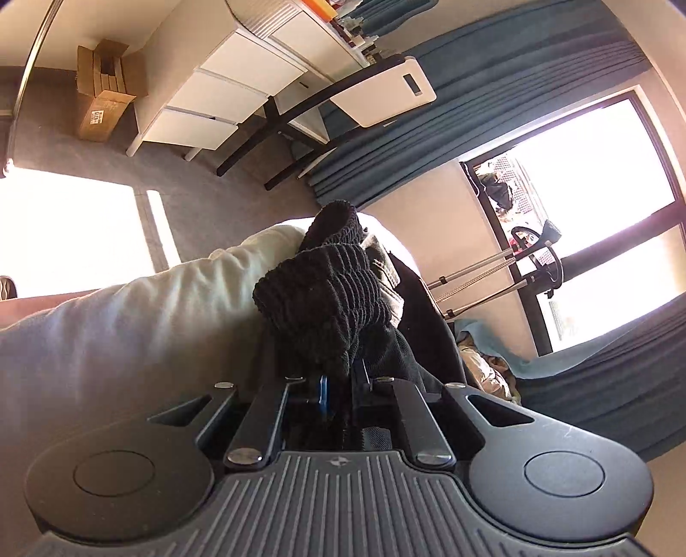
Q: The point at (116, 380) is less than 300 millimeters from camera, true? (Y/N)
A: Y.
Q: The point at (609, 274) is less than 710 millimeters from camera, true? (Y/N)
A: N.
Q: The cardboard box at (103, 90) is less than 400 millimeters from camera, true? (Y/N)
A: N.
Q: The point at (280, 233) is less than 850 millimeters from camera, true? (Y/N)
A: Y.
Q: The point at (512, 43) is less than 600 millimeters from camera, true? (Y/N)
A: N.
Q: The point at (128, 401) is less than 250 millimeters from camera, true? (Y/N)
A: Y.
